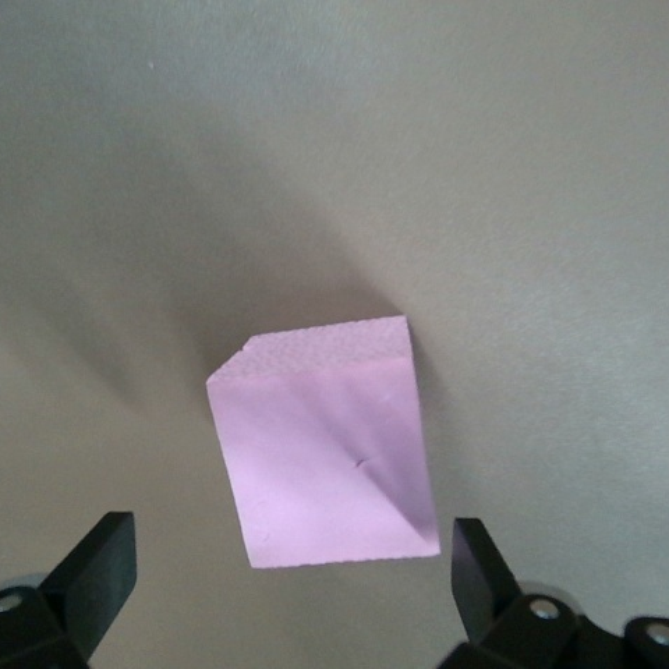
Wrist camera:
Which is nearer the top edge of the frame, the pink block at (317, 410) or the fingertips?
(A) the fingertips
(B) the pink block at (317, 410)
(B)
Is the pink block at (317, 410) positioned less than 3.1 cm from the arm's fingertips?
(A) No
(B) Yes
(A)
